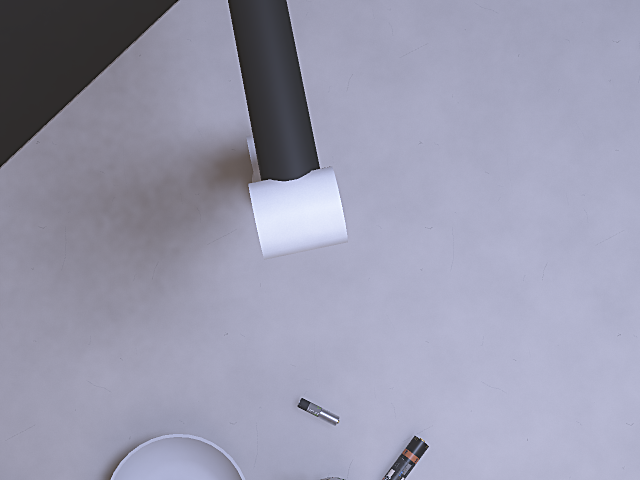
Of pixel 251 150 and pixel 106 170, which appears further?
pixel 106 170

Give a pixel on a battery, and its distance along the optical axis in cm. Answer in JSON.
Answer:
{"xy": [407, 460], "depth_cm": 124.6}

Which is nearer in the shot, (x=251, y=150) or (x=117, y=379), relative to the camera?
(x=251, y=150)

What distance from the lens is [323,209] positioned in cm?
80.4

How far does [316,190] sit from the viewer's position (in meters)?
0.807

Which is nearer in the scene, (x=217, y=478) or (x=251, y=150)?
(x=251, y=150)

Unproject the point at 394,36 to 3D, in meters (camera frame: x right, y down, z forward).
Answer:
(0.080, -0.220, 1.334)

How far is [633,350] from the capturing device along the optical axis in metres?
1.280

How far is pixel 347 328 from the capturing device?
1285 millimetres

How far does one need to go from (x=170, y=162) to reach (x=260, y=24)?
0.485 meters

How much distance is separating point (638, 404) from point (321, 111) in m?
0.450

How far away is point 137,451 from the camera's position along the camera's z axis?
122.8cm

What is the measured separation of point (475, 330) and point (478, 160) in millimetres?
181

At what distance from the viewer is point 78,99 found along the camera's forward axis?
1326 millimetres

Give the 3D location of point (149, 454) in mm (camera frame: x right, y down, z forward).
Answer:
(-171, 216, 1242)

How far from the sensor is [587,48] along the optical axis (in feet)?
4.366

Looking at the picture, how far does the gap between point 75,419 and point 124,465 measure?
0.271ft

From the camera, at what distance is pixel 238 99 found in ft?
4.345
